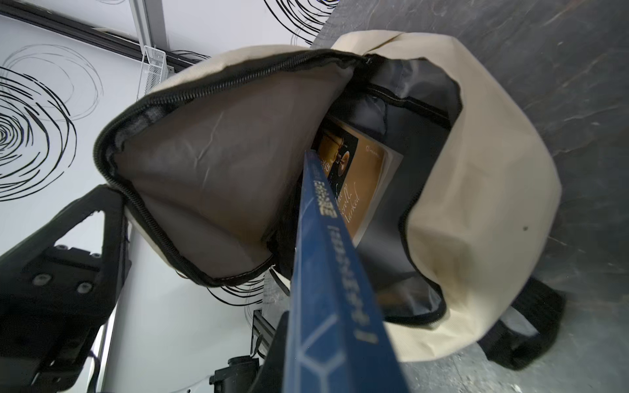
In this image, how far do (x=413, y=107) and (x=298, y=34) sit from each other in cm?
52.2

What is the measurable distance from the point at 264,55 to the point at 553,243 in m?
0.239

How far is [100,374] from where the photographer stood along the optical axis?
0.534 m

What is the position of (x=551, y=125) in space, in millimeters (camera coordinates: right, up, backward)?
(184, 50, -166)

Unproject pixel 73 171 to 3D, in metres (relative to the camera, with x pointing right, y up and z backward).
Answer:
(-0.617, 0.060, -0.577)

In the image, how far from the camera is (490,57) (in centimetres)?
20.8

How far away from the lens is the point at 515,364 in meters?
0.162

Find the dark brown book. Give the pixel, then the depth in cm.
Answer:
(361,169), 29.4 cm

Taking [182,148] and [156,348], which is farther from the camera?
[156,348]

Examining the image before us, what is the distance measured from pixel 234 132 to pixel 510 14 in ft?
0.872

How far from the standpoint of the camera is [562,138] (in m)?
0.160

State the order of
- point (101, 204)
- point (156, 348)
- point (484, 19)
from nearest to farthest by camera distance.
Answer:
1. point (101, 204)
2. point (484, 19)
3. point (156, 348)

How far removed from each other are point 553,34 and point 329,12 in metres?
0.522

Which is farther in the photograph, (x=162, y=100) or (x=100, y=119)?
(x=100, y=119)

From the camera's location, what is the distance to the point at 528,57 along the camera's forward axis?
183 millimetres

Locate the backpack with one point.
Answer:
(476,191)

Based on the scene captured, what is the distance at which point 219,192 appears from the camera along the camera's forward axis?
202mm

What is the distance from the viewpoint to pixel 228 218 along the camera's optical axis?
219mm

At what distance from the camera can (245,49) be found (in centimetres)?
14.8
